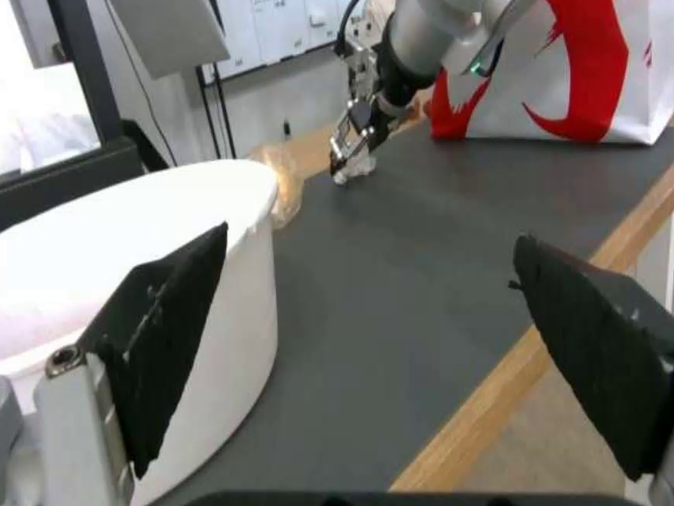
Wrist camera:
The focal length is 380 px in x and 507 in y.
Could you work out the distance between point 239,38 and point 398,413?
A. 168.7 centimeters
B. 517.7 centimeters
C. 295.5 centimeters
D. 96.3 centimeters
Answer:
C
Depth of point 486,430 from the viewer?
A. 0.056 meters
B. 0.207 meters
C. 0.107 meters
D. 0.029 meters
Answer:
B
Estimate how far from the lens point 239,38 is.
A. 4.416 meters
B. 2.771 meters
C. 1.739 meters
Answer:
B
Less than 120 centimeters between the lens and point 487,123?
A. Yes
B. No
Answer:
A
